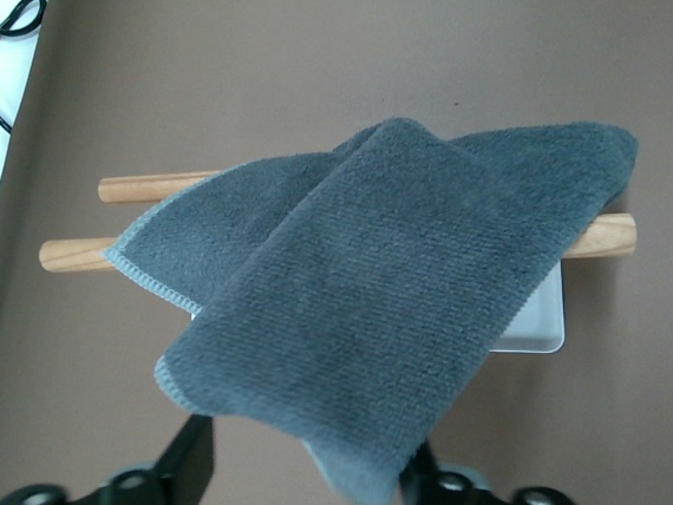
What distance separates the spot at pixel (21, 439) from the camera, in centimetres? 33.9 centimetres
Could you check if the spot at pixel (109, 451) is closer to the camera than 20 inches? yes
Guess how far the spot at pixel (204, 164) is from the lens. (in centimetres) 34.6 centimetres
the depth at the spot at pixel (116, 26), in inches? 15.9 inches
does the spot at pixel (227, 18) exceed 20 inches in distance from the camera no
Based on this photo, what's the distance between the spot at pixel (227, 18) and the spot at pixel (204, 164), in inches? 5.0 inches
